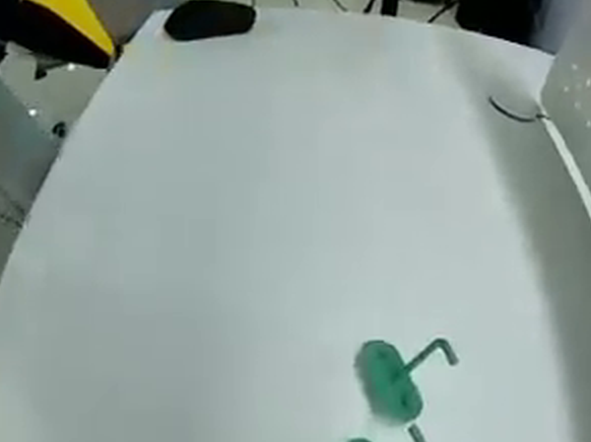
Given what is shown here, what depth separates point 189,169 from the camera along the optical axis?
0.954ft

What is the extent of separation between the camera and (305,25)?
18.07 inches

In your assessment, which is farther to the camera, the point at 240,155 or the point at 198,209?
the point at 240,155

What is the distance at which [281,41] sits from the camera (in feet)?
1.397

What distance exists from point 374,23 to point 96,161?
0.358 m

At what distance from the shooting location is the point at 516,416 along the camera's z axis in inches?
7.32

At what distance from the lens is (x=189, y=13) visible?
0.417 m

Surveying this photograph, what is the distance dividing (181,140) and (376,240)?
0.161m

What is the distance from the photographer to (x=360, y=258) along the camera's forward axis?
24.7 centimetres

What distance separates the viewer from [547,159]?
0.329 m

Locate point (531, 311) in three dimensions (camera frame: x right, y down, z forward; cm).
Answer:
(14.4, 5.0, 22.9)

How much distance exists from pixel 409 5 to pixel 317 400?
9.542 ft

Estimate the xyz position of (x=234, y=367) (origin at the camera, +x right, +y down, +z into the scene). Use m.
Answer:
(-0.030, 0.072, 0.200)

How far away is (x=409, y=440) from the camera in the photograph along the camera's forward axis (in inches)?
7.03

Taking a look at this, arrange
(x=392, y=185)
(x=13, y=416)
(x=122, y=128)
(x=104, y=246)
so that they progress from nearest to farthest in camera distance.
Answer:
(x=13, y=416), (x=104, y=246), (x=392, y=185), (x=122, y=128)

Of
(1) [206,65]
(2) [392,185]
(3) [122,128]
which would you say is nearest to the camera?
(2) [392,185]

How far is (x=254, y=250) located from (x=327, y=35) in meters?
0.301

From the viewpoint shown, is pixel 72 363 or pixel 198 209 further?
pixel 198 209

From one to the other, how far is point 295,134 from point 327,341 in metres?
0.167

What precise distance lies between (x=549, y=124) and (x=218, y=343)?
0.368m

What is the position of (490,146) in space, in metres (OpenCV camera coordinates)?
(0.161, -0.067, 0.330)

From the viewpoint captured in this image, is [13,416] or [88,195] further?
[88,195]

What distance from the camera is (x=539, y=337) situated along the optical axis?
217 mm
